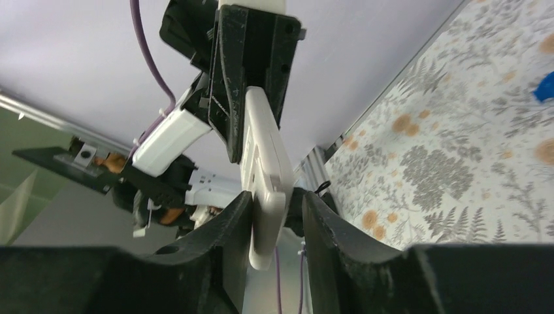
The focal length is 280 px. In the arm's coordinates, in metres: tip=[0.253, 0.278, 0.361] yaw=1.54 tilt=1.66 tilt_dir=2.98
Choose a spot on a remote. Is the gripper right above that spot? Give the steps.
Remote: at (264, 163)
Where the gripper would land: below the picture
Offset right in the picture ≈ 0.015 m
Offset up in the picture ≈ -0.002 m
Picture right, in the arm's axes = (cos(yaw), sin(yaw)) = (cos(1.54), sin(1.54)) = (0.031, 1.000)
Picture up, in the arm's axes = (-sin(yaw), cos(yaw)) = (-1.000, 0.031)
Move = offset right × picture right + offset up × picture up = 0.015 × (0.031, 1.000) + (-0.002) × (-1.000, 0.031) = (0.002, 0.015) m
Goal = tip + move = (0.253, 0.278) + (0.002, 0.015) = (0.255, 0.293) m
Length of the move = √(0.002² + 0.015²) = 0.015 m
Lined up (within 0.02 m)? 0.015 < 0.02, so yes
